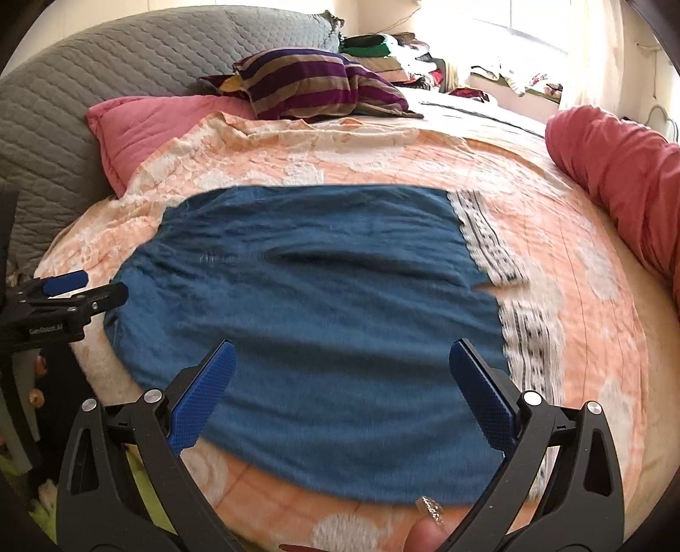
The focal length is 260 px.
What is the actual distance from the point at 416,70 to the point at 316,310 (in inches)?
79.33

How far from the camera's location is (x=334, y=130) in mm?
578

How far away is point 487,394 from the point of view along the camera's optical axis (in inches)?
2.78

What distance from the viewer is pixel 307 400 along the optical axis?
17.1cm

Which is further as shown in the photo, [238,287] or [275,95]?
[275,95]

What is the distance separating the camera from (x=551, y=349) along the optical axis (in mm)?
179

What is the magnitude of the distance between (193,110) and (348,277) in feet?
2.21

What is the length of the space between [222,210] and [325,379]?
273 millimetres

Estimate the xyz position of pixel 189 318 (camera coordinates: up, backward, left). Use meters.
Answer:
(-0.046, -0.224, 0.147)

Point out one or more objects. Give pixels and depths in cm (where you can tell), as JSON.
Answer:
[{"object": "grey quilted headboard", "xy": [85, 85]}, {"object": "red rolled blanket", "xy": [616, 169]}, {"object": "pants", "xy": [319, 306], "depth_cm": 23.4}]

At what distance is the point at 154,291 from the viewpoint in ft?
0.79

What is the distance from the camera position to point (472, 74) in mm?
1758

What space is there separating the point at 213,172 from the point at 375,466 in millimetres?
576

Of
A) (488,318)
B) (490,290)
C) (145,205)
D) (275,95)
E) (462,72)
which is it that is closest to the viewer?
(488,318)

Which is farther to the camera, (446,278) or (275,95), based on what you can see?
(275,95)

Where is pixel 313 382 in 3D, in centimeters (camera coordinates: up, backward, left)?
(-8.2, -18.0, 1.9)

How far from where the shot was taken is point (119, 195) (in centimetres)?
43.0

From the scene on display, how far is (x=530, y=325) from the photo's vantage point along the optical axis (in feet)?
0.66
